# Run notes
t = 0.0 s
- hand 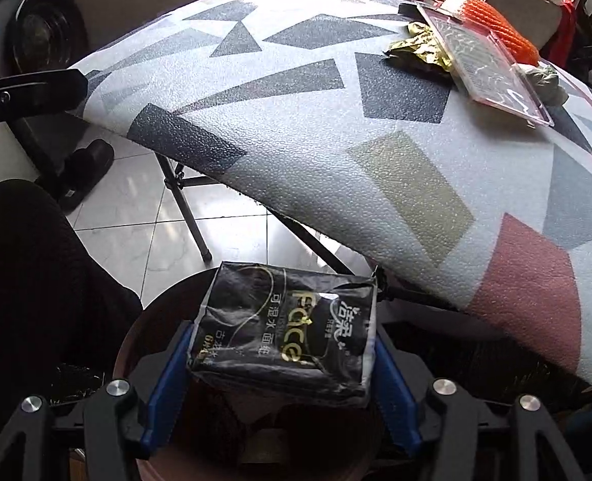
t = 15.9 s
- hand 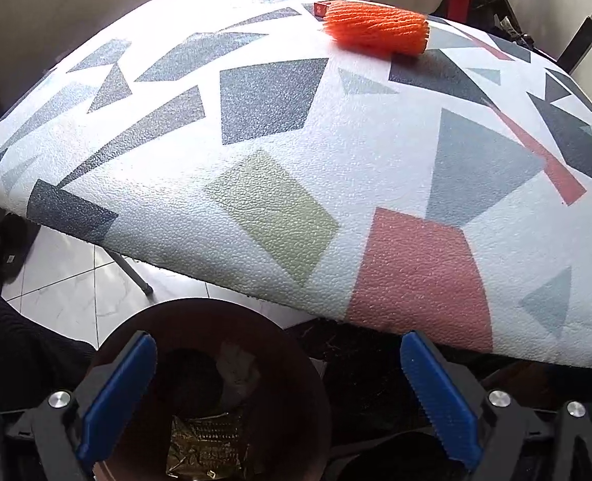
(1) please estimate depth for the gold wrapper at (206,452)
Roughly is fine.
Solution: The depth is 0.33 m.
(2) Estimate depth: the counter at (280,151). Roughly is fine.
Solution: I'd estimate 0.21 m.
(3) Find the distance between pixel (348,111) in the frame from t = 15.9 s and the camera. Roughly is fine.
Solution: Close to 0.23 m.
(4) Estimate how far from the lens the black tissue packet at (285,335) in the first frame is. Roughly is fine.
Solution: The camera is 0.10 m from the black tissue packet at (285,335) in the first frame.
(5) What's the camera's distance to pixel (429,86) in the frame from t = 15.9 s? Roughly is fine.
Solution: Looks like 0.26 m.
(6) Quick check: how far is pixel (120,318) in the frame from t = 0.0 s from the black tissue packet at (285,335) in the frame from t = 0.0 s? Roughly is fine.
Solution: About 0.37 m apart.
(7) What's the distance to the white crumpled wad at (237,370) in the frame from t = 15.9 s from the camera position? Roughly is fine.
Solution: 0.37 m.
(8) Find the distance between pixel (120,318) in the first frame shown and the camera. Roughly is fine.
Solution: 0.37 m.
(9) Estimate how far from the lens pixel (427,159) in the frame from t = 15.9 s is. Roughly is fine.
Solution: That's 0.20 m.
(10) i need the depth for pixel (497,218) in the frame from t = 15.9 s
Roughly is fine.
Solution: Pixel (497,218) in the frame from t = 15.9 s sits about 0.17 m away.
